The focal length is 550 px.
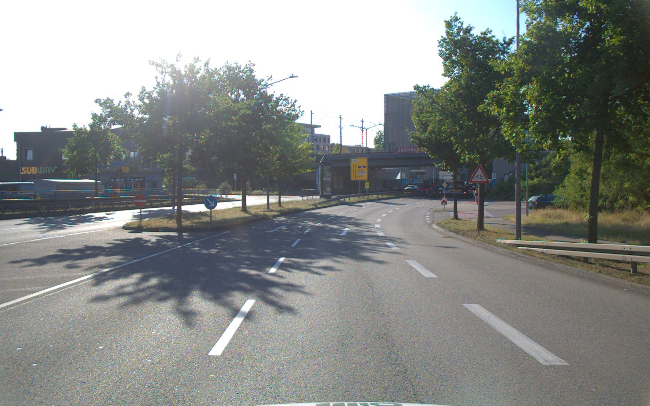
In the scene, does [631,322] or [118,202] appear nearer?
[631,322]

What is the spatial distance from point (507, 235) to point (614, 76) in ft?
32.7

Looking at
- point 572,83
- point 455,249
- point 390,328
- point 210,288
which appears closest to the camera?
point 390,328

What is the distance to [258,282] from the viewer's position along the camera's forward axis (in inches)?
391

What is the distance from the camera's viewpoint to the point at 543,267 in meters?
13.0

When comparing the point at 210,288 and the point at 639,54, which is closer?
the point at 210,288

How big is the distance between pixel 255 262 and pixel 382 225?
17.7 meters

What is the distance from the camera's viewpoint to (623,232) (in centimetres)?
2083

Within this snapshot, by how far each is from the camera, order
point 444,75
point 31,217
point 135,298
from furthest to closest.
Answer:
1. point 31,217
2. point 444,75
3. point 135,298

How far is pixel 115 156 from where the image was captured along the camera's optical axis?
1552 inches

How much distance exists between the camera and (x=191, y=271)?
36.1 feet

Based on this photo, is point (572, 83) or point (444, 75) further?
point (444, 75)

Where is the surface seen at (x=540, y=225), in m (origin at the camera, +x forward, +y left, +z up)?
(26.98, -10.36, -1.23)

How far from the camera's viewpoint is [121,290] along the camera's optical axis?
8.81 meters

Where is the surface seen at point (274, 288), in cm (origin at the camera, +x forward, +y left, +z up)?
(938, 96, -145)

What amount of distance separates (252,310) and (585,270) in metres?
7.64

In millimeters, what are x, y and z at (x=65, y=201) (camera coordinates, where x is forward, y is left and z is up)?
(33173, 16093, -85)

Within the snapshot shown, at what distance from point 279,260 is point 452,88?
1295cm

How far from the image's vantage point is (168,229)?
73.8 ft

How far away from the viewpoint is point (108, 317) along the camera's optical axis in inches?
272

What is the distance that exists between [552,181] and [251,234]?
5602 cm

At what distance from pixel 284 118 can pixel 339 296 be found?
3095 cm

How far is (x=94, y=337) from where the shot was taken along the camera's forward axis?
5.96 metres
